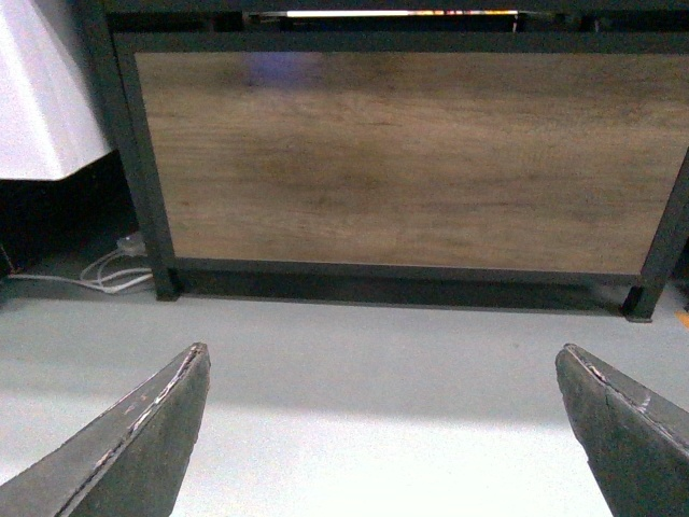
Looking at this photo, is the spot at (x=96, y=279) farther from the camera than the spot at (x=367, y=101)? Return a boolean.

true

